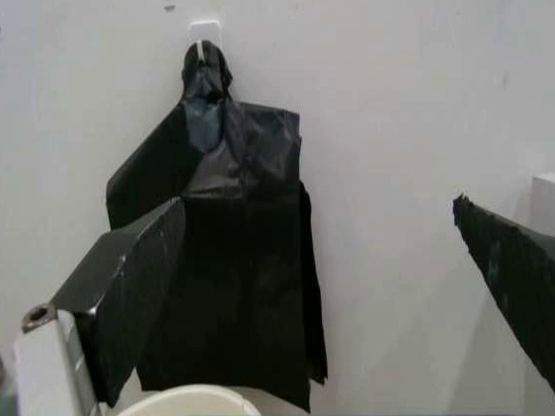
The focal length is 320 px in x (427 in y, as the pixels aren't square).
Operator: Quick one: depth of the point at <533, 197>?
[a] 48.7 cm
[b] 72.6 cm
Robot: a
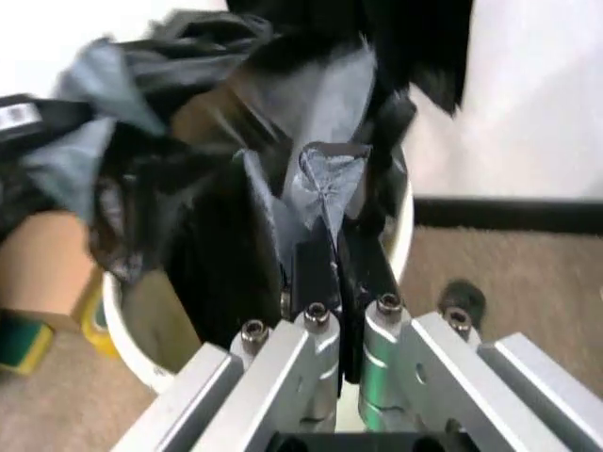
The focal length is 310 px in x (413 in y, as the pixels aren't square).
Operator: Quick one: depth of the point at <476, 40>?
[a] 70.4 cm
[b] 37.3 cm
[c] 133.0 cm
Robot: b
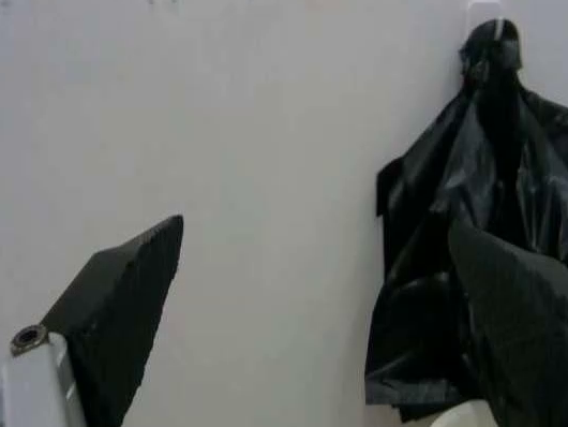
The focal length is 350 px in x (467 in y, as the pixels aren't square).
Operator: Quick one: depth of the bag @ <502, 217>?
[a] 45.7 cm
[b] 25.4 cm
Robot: a
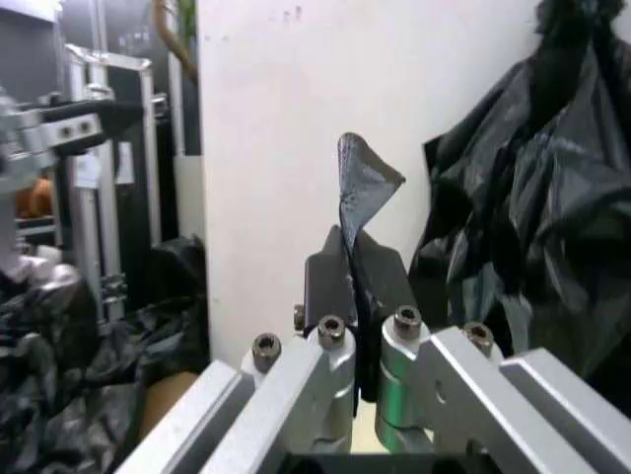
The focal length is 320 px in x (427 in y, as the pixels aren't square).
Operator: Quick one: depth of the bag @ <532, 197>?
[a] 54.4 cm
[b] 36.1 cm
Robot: b
